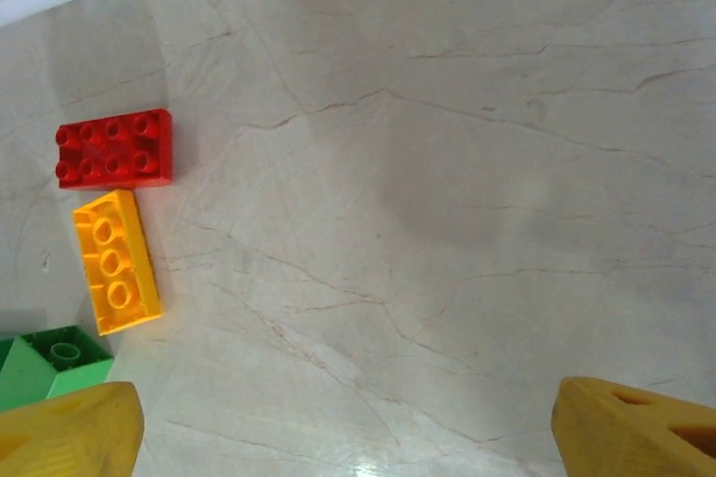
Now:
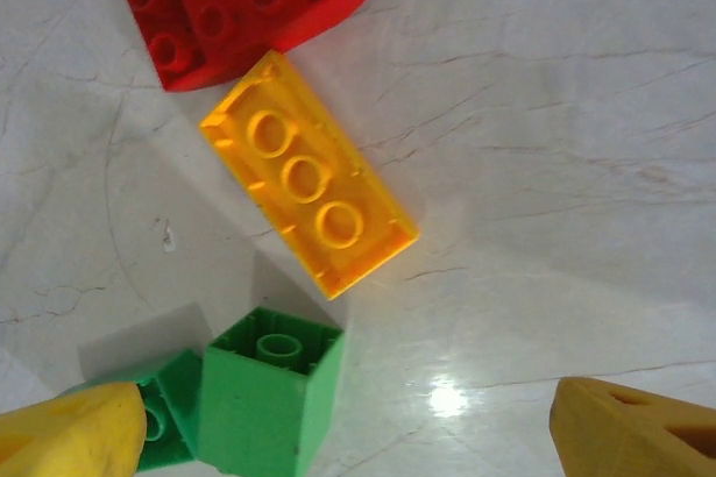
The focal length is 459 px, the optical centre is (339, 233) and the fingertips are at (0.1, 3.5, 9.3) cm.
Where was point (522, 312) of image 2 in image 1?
[201, 383]
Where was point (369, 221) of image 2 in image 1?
[133, 299]
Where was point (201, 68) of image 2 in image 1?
[80, 184]
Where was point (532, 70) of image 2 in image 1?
[240, 250]
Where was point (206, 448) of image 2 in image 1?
out of view
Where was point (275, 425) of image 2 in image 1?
[33, 394]
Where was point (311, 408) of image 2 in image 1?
[53, 390]
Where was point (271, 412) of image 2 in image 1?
[33, 386]
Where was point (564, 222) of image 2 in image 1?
[233, 340]
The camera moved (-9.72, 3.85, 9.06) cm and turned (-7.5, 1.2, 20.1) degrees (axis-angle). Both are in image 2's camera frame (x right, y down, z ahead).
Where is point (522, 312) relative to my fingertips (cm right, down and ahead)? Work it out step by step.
Match in image 1: (201, 383)
Lens distortion: small
Corrected for the turn = (201, 383) rotated by (7.5, -1.2, -20.1) degrees = (244, 359)
Disparity in x = 244 − 522 = -278 px
Pixels from centre = 244 − 339 = -95 px
Depth = (focal length × move right − pixels from centre × move ahead) / disparity = (459 × (-9.72) − (-95) × 9.06) / (-278) = (-4461.48 − (-860.7)) / (-278) = -3600.78 / (-278) = 13.0 cm
Right of the camera = (x − centre x) × depth / focal length = (522 − 339) × 13.0 / 459 = 5.2 cm
Down from the camera = (y − centre y) × depth / focal length = (312 − 233) × 13.0 / 459 = 2.2 cm
From the fingertips = (right, down, depth) − fingertips = (5.2, 2.2, 13.0) − (0.1, 3.5, 9.3) = (5.1, -1.3, 3.7) cm
Between the fingers? no
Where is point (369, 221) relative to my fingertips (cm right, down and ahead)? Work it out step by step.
Match in image 1: (133, 299)
Lens distortion: small
Corrected for the turn = (133, 299) rotated by (7.5, -1.2, -20.1) degrees = (150, 307)
Disparity in x = 150 − 369 = -219 px
Pixels from centre = 150 − 339 = -189 px
Depth = (focal length × move right − pixels from centre × move ahead) / disparity = (459 × (-9.72) − (-189) × 9.06) / (-219) = (-4461.48 − (-1712.34)) / (-219) = -2749.14 / (-219) = 12.6 cm
Right of the camera = (x − centre x) × depth / focal length = (369 − 339) × 12.6 / 459 = 0.8 cm
Down from the camera = (y − centre y) × depth / focal length = (221 − 233) × 12.6 / 459 = -0.3 cm
From the fingertips = (right, down, depth) − fingertips = (0.8, -0.3, 12.6) − (0.1, 3.5, 9.3) = (0.7, -3.8, 3.3) cm
Between the fingers? no
